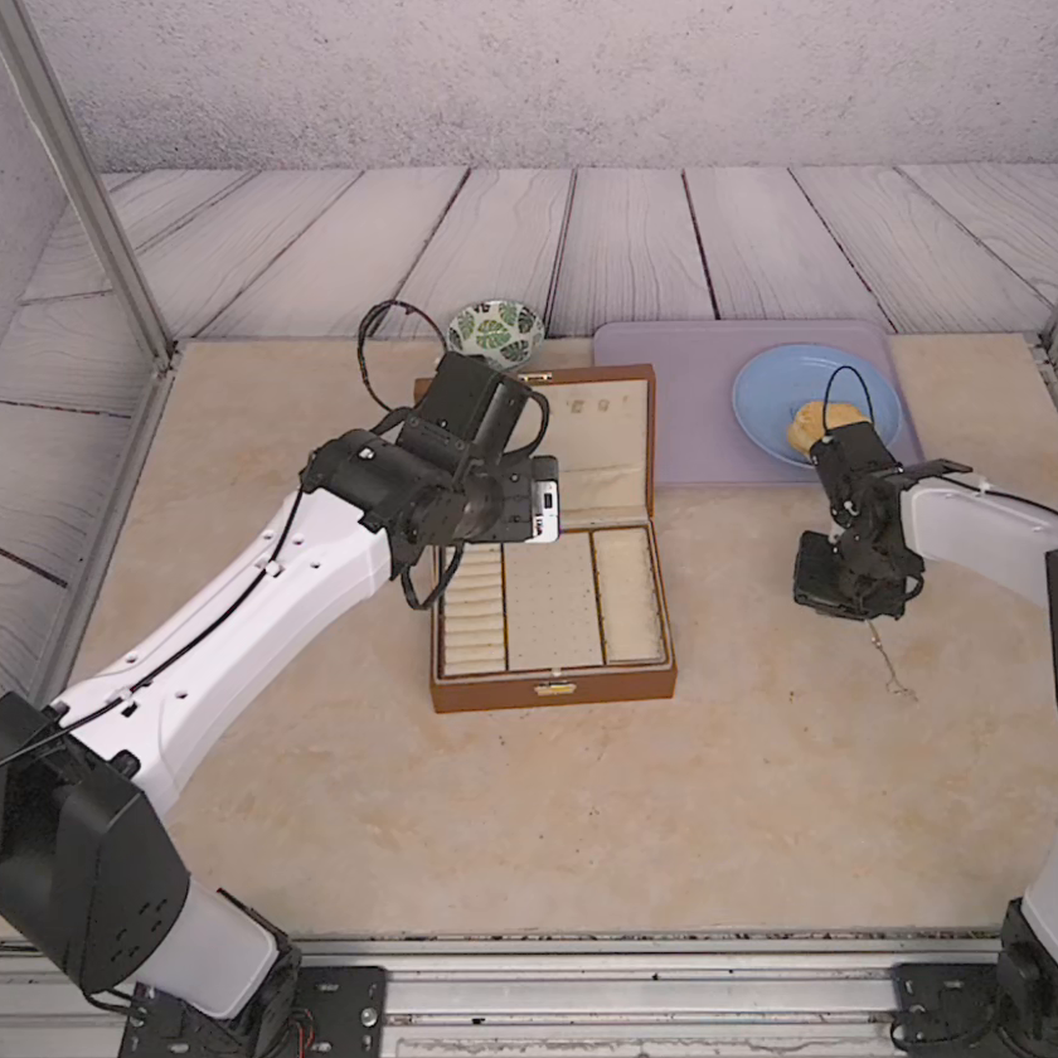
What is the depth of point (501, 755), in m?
0.891
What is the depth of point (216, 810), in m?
0.860
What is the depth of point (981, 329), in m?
1.264
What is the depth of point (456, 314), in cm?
120.8
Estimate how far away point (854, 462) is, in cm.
81.7
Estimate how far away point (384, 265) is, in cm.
118.0
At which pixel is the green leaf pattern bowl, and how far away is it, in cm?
(504, 331), 121.7 cm
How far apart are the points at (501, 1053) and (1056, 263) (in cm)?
104.9
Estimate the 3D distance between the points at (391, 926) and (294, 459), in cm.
52.9
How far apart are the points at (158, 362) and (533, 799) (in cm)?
76.8
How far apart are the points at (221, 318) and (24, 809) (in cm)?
86.6
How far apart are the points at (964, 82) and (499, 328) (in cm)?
59.8
